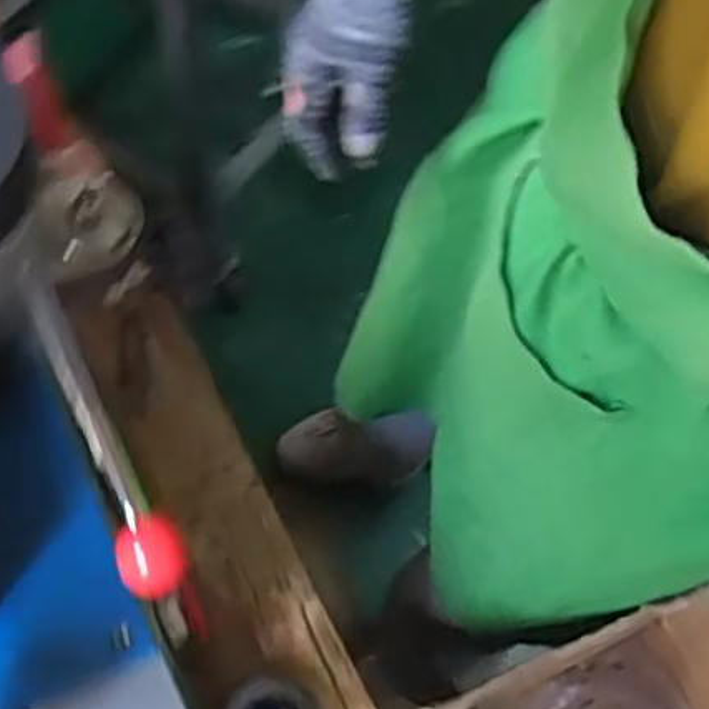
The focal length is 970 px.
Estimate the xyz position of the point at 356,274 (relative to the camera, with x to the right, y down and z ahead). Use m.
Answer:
(0.001, -0.131, 1.623)

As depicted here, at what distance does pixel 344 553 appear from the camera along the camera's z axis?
1.366 meters

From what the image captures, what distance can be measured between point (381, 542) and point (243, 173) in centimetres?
57.3

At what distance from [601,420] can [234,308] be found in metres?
1.034

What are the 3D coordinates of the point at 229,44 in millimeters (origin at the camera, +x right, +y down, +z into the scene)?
(-243, -601, 1896)

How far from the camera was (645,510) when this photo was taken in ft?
1.899

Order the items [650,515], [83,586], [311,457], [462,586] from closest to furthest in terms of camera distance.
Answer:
[83,586]
[650,515]
[462,586]
[311,457]

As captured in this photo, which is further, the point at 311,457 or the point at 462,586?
the point at 311,457

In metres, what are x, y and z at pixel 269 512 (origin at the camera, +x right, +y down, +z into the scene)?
(-0.067, 0.124, 0.756)

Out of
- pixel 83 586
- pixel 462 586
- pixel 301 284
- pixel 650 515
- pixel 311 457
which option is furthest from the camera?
pixel 301 284

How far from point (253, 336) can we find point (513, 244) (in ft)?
3.409

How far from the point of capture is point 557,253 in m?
0.527

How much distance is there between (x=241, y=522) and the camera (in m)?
0.747

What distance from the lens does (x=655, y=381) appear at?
0.511 meters

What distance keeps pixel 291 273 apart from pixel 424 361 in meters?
0.719

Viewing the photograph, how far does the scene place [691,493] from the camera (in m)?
0.552

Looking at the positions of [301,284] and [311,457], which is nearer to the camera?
[311,457]

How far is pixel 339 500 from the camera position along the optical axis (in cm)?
140.3

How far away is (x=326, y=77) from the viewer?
1.862 feet

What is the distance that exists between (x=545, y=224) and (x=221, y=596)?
0.375 meters

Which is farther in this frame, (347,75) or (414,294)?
(414,294)

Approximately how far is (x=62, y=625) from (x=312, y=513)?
0.891m

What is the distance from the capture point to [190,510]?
2.426 feet
